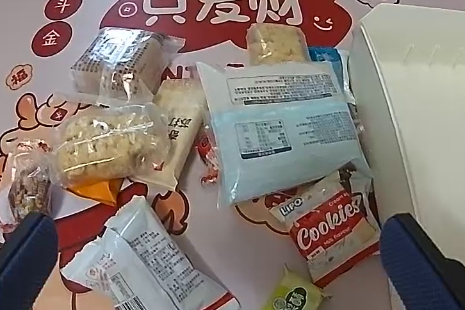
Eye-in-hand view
Input: How much does the crumbly bag at [105, 145] measure along its longest side? Tell me briefly.
Output: around 4.0 inches
